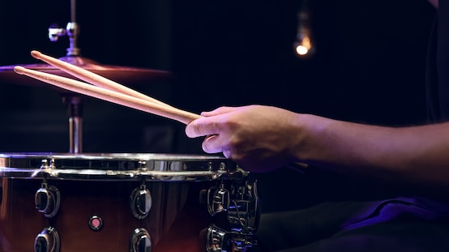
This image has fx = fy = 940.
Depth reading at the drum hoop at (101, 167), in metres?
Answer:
1.25 meters from the camera.
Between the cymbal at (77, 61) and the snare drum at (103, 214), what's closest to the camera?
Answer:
That would be the snare drum.
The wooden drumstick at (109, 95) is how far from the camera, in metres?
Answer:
It's 1.27 meters away.
